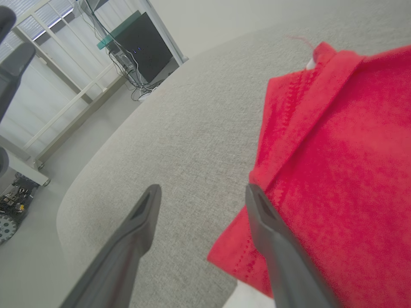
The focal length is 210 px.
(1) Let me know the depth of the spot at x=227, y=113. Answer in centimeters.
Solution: About 22cm.
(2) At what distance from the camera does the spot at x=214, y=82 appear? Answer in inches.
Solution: 12in from the camera.
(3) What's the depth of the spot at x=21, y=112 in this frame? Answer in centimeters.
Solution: Estimated at 173cm.
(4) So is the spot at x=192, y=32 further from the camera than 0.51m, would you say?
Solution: Yep.
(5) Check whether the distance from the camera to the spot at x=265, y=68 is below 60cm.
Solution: Yep.
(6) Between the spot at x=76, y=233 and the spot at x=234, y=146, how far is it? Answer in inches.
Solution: Around 9in.
